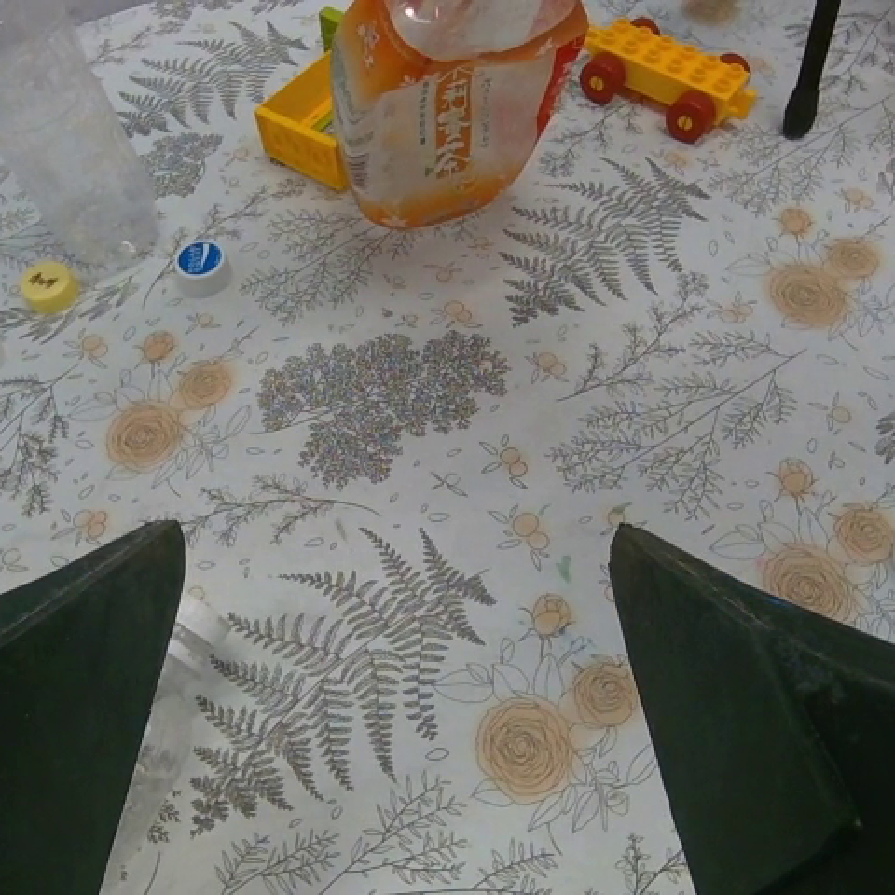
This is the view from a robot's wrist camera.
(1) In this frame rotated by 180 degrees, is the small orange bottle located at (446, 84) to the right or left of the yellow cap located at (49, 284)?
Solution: left
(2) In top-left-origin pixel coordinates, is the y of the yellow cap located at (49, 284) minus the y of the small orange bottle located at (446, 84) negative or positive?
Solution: positive
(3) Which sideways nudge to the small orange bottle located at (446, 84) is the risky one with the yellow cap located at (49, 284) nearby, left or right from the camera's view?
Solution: left
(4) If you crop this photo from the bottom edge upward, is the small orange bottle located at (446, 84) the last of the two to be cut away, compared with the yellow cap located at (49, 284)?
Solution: yes
